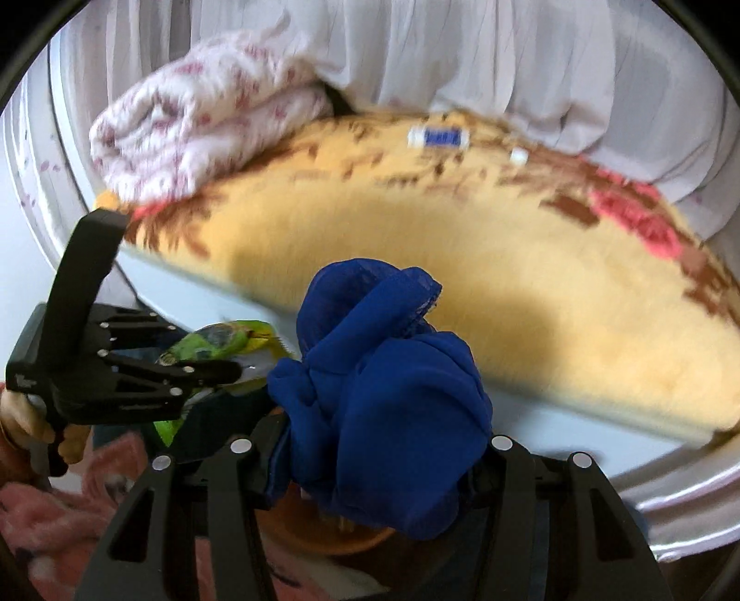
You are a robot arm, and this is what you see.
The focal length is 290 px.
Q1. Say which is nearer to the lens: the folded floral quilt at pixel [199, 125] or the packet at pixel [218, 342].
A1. The packet

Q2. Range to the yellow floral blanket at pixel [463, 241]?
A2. 22.6 centimeters

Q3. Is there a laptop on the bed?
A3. No, there is no laptop on the bed.

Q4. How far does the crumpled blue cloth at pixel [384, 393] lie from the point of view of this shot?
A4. 7.4 centimeters

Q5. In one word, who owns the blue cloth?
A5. Unknown

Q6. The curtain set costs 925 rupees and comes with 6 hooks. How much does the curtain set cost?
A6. 925 rupees

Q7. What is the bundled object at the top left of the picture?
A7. A folded floral quilt

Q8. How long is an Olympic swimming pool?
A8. 50 metres

